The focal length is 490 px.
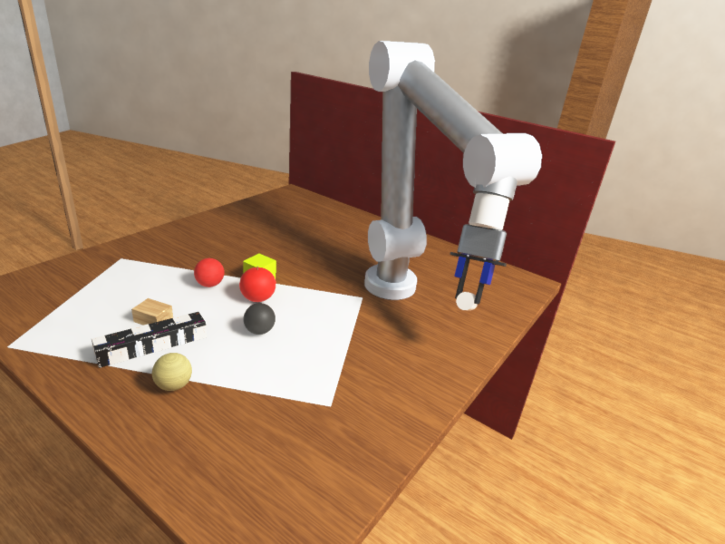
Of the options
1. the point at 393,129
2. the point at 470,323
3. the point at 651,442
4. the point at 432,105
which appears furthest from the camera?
the point at 651,442

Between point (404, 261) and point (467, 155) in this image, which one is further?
point (404, 261)

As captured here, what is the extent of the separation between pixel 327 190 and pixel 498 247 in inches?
37.09

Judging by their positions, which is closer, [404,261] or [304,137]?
[404,261]

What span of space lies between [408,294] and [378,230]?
0.587 feet

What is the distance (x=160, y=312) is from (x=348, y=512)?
57.0 centimetres

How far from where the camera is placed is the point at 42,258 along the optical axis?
238.6 centimetres

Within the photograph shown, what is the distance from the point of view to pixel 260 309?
39.62 inches

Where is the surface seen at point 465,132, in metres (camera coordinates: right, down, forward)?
(0.200, -0.270, 0.952)

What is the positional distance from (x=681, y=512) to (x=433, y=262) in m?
1.063

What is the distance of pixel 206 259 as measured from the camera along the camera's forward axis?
1155 mm

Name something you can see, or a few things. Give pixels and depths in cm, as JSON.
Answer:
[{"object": "block", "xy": [151, 312], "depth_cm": 101.3}, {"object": "ball", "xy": [171, 371], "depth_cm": 83.9}, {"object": "cylinder", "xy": [466, 301], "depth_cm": 94.9}]

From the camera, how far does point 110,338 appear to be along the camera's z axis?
922 mm

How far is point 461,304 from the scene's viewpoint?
0.953 m

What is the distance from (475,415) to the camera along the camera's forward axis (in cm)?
171.4

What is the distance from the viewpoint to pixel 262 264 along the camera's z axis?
1188mm

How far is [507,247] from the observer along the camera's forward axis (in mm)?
1419

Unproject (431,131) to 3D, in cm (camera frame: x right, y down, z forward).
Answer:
(20.3, -40.9, 143.2)
